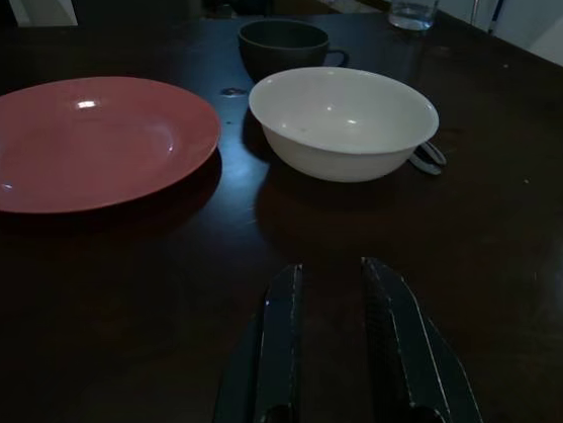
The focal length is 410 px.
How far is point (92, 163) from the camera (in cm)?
34.4
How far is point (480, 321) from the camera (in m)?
0.241
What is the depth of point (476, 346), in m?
0.228
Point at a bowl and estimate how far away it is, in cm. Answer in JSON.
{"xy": [342, 123], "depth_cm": 38.8}
